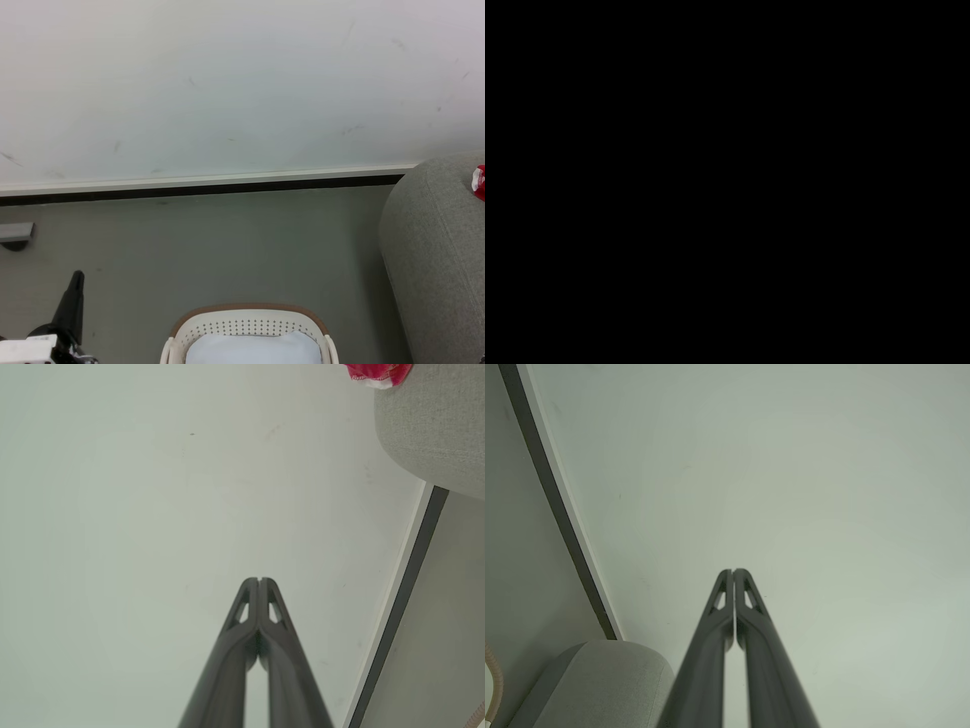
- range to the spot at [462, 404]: 20 cm.
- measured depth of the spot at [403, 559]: 69 cm.
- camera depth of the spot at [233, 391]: 57 cm.
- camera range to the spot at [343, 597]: 74 cm.
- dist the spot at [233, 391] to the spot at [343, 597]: 56 cm.
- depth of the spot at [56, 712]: 90 cm.
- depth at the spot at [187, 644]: 80 cm.
